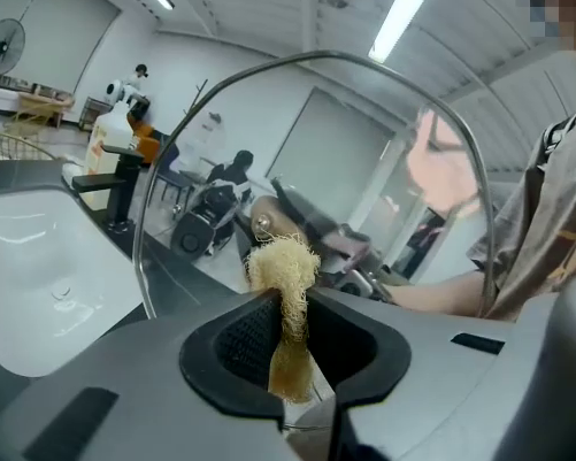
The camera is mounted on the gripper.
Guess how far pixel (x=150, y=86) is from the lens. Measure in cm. 220.6 cm
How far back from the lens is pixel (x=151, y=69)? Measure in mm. 2092 mm
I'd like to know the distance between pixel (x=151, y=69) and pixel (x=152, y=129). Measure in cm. 147.1 cm
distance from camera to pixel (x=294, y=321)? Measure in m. 0.101 m
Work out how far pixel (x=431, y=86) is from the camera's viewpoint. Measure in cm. 135.6 cm
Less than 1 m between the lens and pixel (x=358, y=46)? no
